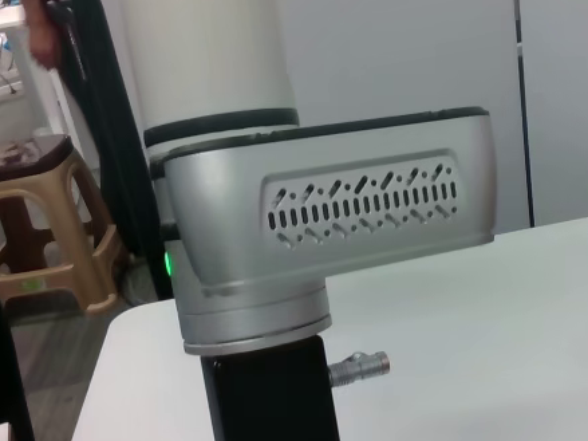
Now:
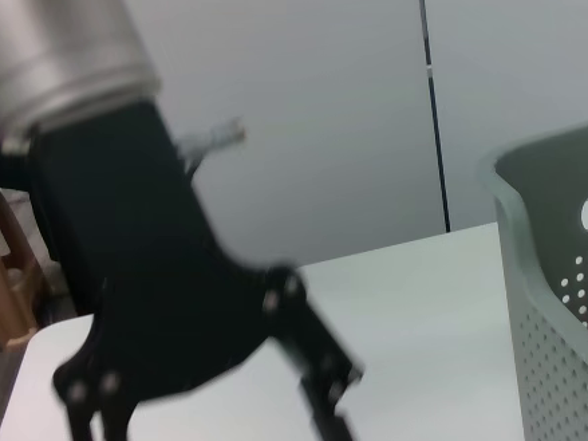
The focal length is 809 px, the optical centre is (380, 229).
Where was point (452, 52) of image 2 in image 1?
[543, 36]
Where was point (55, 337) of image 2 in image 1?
[135, 319]
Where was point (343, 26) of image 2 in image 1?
[431, 7]
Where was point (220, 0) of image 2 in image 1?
out of view
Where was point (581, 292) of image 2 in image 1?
out of view
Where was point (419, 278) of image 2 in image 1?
[504, 276]
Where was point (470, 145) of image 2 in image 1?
[559, 133]
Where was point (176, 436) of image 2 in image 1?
hidden
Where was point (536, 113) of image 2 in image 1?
out of view
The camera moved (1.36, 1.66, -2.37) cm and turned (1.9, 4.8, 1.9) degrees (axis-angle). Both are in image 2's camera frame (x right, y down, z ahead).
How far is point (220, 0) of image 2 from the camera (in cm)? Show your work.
In image 1: out of view, so can't triangulate
Estimated depth ~ 83.9 cm
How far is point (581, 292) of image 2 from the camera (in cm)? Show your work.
In image 1: out of view, so can't triangulate
Estimated depth ~ 45.4 cm
